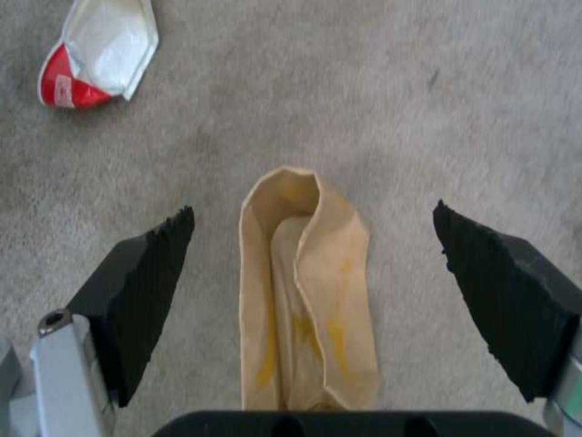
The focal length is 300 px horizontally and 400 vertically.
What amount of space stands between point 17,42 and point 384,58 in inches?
17.44

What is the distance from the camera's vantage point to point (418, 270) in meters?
0.281

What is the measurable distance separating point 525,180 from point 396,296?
152mm

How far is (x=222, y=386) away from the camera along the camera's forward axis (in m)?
0.280

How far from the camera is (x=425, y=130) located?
302mm

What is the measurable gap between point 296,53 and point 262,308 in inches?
8.41

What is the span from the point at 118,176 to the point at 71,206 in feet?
0.190

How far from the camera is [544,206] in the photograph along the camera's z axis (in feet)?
0.916

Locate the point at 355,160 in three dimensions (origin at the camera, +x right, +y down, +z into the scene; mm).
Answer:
(65, -43, 304)

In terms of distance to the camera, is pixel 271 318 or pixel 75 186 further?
pixel 75 186

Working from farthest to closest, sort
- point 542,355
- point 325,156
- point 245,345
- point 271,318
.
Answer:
point 325,156, point 271,318, point 245,345, point 542,355

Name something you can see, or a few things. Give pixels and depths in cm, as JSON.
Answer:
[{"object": "red-white snack wrapper", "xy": [97, 55], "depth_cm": 31.2}, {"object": "crumpled brown paper box", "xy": [310, 284], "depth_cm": 24.9}]

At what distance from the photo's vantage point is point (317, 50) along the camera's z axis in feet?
1.075

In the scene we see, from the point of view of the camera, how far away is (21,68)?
0.360 meters

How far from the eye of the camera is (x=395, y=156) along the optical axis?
0.986ft

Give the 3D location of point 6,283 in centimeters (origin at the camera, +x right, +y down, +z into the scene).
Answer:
(-30.6, 5.4, 31.6)

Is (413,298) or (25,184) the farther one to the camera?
(25,184)

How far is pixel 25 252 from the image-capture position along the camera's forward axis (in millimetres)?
321
